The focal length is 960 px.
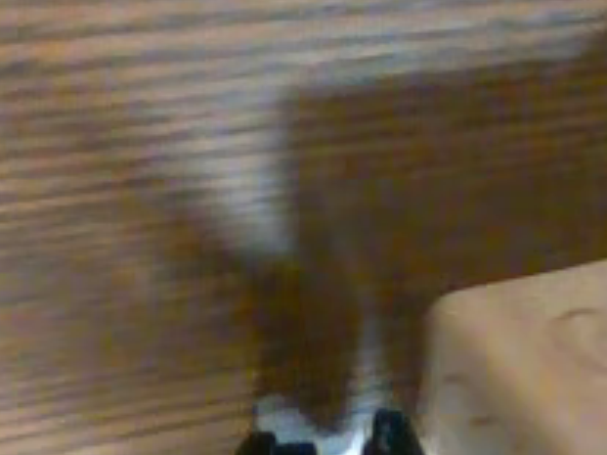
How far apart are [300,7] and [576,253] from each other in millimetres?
42

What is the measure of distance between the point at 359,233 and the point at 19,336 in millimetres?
33

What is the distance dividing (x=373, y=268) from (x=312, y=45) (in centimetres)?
2.4

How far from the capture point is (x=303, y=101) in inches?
3.29

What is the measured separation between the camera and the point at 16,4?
7.2 cm

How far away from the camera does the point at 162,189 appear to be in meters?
0.083

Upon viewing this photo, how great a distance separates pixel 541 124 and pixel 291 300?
0.098ft

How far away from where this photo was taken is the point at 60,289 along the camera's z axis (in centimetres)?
8.5

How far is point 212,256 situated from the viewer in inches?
3.47

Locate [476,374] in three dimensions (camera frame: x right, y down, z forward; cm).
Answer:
(1.6, 1.3, 9.0)

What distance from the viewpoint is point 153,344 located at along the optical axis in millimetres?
90

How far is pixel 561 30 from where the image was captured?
0.292 ft

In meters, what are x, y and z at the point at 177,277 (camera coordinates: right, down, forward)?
(-0.012, 0.004, 0.088)

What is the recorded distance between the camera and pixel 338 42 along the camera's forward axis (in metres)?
0.082

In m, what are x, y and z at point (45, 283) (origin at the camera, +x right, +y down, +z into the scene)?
(-0.023, 0.005, 0.084)

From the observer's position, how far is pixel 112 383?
0.298 ft

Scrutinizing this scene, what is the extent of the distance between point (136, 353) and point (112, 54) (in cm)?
2.9

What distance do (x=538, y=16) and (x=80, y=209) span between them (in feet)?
0.148
